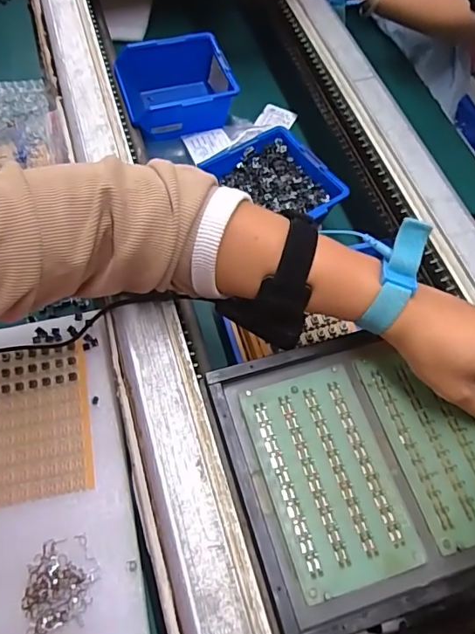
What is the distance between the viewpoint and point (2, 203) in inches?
10.87

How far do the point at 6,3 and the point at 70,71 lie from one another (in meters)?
0.288

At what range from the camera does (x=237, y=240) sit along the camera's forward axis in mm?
323

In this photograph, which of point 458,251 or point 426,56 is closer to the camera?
point 458,251

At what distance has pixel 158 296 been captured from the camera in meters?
0.391

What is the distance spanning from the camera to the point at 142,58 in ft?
2.062

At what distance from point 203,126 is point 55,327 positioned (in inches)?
13.52

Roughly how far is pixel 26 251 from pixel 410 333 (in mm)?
247

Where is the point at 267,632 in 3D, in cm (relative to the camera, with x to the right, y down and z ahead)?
(1.7, 18.6, 30.1)

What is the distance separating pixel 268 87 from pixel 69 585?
2.090 feet

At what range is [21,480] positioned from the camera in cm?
37.4

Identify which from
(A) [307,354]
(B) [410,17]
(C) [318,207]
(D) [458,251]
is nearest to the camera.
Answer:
(A) [307,354]

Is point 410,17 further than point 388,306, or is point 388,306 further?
point 410,17

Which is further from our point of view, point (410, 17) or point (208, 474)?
point (410, 17)

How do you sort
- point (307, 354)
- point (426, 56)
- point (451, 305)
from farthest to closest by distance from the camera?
point (426, 56), point (307, 354), point (451, 305)

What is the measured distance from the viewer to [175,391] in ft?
1.157

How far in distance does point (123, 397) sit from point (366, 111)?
15.02 inches

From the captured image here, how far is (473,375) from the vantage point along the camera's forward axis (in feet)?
1.064

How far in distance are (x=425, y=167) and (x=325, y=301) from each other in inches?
9.13

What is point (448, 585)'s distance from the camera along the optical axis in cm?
31.8

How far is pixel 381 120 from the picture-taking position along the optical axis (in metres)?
0.503

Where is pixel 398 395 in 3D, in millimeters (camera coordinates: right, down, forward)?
(120, 58, 377)

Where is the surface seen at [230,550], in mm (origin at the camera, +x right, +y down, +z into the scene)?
(-5, 145, 313)
